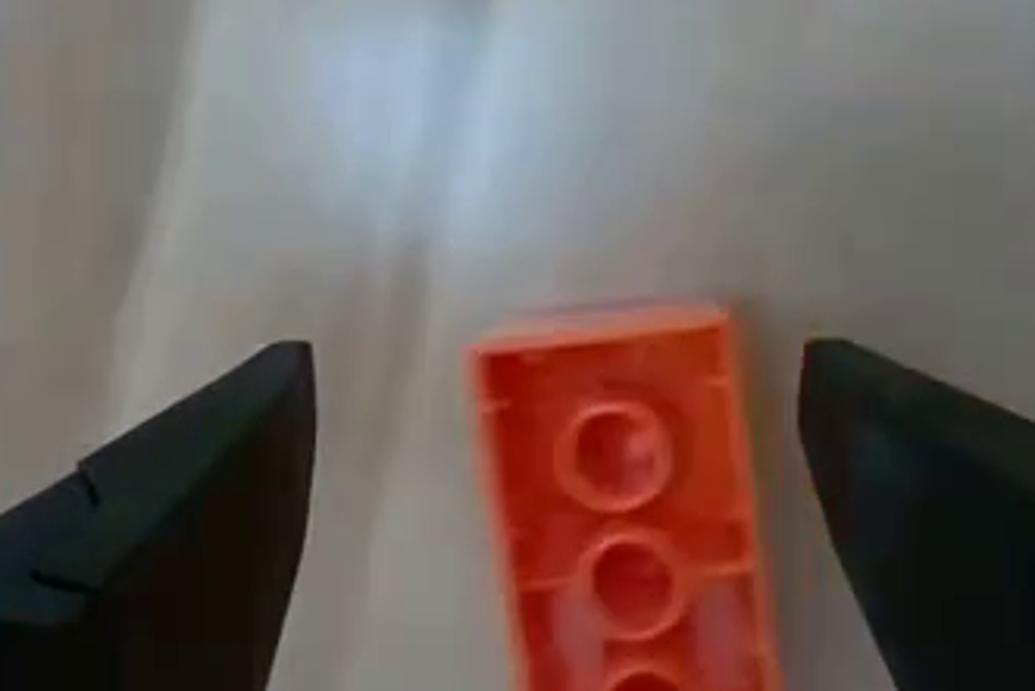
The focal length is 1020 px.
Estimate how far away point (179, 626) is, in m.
0.069
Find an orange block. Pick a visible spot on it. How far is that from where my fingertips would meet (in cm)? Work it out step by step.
Where the fingertips would meet: pixel (556, 392), depth: about 11.0 cm
Orange block: pixel (626, 529), depth: about 12.3 cm
Forward = object depth - fingertip depth = 12.3 - 11.0 = 1.3 cm
Right of the fingertips: about 1.0 cm
Down from the fingertips: about 1.9 cm
Distance = sqrt(forward^2 + right^2 + down^2) = sqrt(1.3^2 + 1.0^2 + 1.9^2) = 2.5 cm
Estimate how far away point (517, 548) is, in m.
0.127
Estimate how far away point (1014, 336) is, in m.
0.136
